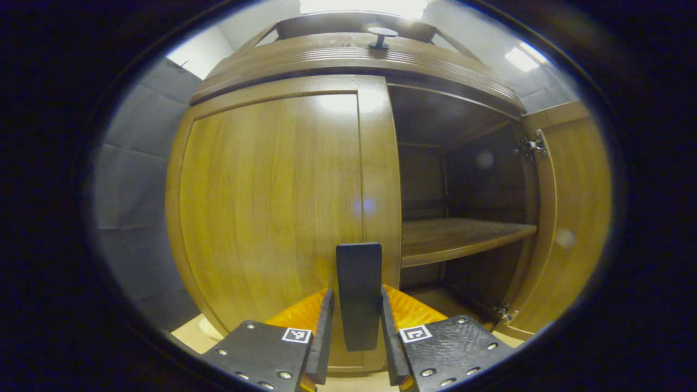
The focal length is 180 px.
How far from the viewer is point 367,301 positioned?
9.2 centimetres

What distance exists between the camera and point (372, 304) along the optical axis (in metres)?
0.092

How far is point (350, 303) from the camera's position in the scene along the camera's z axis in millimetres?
92
